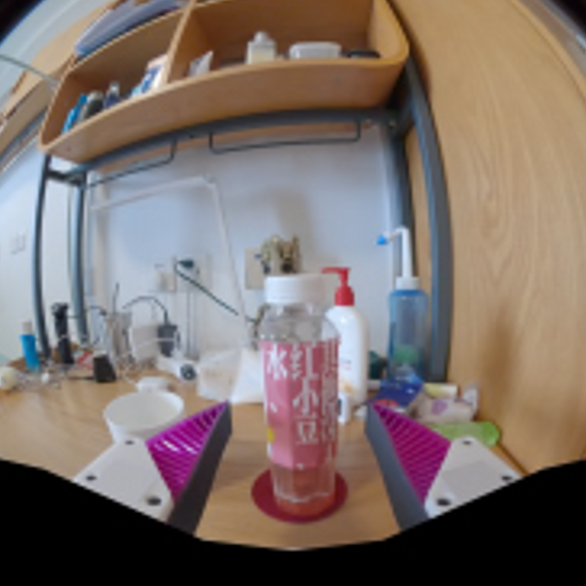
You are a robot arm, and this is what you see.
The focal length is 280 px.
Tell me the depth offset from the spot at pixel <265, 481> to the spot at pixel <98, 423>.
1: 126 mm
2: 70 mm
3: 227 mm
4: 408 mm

2

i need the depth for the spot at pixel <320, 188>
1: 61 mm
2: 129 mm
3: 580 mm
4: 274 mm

3

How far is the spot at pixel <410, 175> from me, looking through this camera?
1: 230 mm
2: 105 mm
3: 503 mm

3

